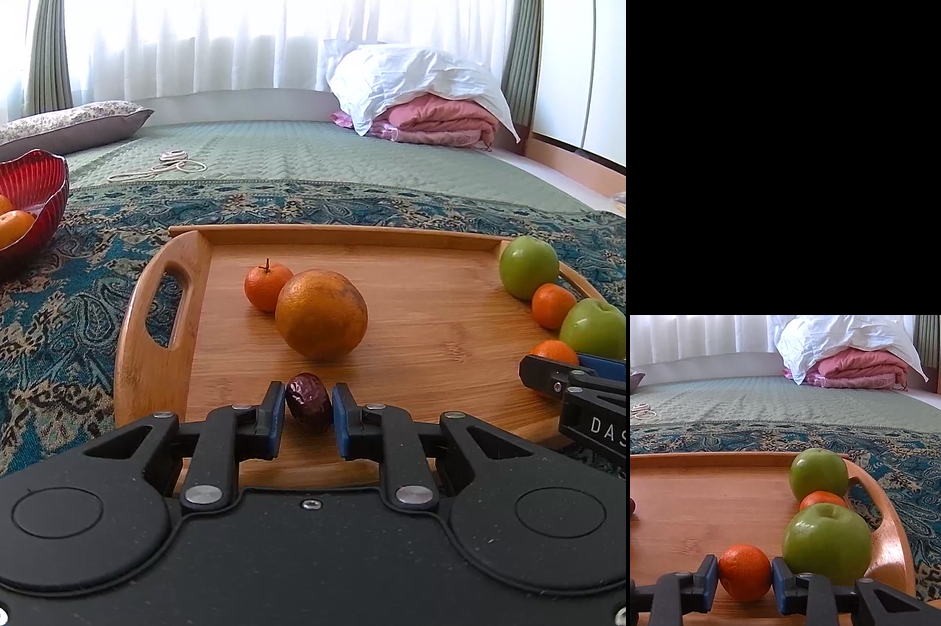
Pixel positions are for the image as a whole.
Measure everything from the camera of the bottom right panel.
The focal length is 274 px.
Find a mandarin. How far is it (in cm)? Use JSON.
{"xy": [744, 573], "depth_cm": 13.3}
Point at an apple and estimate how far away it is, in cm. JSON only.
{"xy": [827, 542], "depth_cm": 14.7}
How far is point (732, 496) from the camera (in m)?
0.284
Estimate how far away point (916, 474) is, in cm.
33.7
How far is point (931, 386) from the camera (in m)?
1.267
